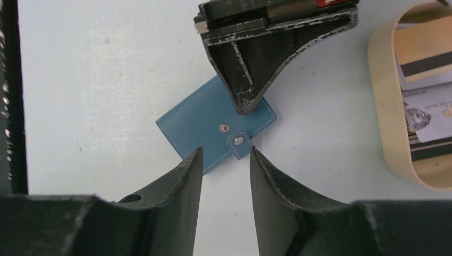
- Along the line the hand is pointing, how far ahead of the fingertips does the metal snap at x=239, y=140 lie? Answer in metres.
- 0.05 m
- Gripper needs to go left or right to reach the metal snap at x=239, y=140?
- Right
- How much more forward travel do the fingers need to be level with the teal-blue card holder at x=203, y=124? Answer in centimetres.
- 7 cm
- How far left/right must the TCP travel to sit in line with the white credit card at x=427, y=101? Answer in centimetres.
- Right by 20 cm
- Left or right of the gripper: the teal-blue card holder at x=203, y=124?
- Left
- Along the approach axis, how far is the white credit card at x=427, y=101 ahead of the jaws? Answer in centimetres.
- 8 cm
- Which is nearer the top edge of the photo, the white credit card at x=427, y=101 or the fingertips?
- The white credit card at x=427, y=101
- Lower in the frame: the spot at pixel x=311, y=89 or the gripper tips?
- The gripper tips
